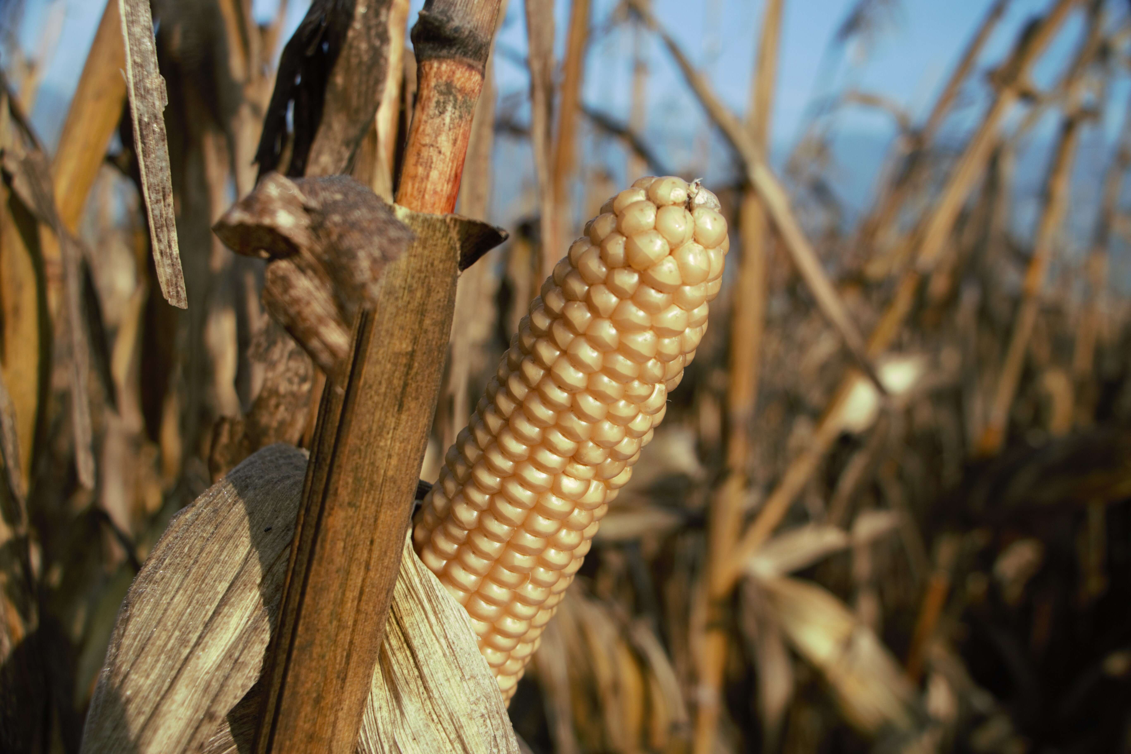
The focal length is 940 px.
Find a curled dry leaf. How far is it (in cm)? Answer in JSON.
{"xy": [844, 656], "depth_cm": 75.9}
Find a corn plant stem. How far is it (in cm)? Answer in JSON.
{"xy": [1030, 291], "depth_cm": 87.5}
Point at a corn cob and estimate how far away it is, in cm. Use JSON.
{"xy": [571, 413], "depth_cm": 30.6}
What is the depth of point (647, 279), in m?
0.295
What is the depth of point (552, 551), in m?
0.321
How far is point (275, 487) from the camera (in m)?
0.319
